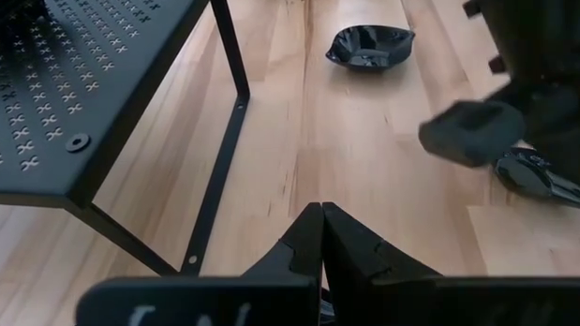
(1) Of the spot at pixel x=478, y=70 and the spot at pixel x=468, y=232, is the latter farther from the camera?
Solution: No
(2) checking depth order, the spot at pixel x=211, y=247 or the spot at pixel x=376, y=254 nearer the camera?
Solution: The spot at pixel x=376, y=254
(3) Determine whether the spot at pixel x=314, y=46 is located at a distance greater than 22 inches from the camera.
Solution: No
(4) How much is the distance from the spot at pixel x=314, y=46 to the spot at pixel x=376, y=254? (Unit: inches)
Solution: 14.9 inches
